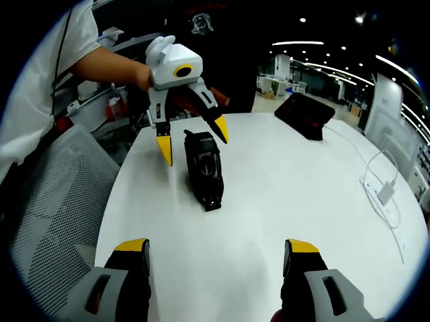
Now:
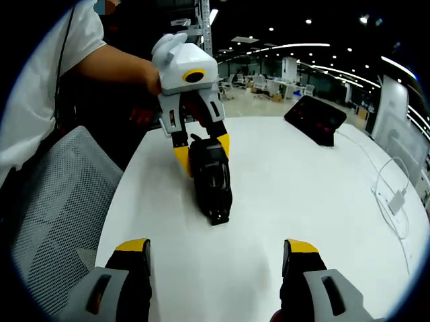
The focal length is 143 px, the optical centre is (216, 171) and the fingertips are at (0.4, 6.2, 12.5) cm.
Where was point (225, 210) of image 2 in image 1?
[217, 197]
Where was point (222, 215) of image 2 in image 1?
[214, 202]
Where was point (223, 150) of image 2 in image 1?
[215, 142]
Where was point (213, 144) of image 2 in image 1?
[206, 137]
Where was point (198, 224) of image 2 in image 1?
[193, 215]
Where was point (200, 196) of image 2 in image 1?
[194, 184]
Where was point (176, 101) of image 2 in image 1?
[164, 95]
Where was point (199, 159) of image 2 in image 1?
[193, 150]
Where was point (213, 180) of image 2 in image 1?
[206, 169]
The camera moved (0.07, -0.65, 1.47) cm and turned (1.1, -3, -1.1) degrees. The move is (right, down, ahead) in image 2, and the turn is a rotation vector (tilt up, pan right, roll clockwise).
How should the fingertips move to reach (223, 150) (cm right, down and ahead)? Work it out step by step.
Same point in image 1: (215, 142)
Lens distortion: small
Without the rotation = (215, 142) rotated by (-1.1, 3, 1.1) degrees = (223, 145)
Shift in y = 145 − 150 = -5 px, too small to triangulate
Depth ≈ 17.2 cm
Right of the camera = (x − centre x) × depth ÷ focal length = (223 − 216) × 17.2 ÷ 143 = 0.8 cm
Down from the camera = (y − centre y) × depth ÷ focal length = (150 − 171) × 17.2 ÷ 143 = -2.5 cm
Offset = (right, down, depth) − fingertips = (0.8, -2.5, 17.2) − (0.4, 6.2, 12.5) = (0.4, -8.7, 4.7) cm
Would the fingertips close on that exact spot? no
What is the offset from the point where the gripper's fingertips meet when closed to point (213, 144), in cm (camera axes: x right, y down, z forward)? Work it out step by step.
Same point in image 1: (206, 137)
Lens distortion: small
Without the rotation = (206, 137) rotated by (-1.1, 3, 1.1) degrees = (214, 140)
Shift in y = 140 − 144 = -4 px, too small to triangulate
Depth ≈ 17.2 cm
Right of the camera = (x − centre x) × depth ÷ focal length = (213 − 216) × 17.2 ÷ 143 = -0.4 cm
Down from the camera = (y − centre y) × depth ÷ focal length = (144 − 171) × 17.2 ÷ 143 = -3.2 cm
Offset = (right, down, depth) − fingertips = (-0.4, -3.2, 17.2) − (0.4, 6.2, 12.5) = (-0.8, -9.4, 4.7) cm
Would the fingertips close on that exact spot? no
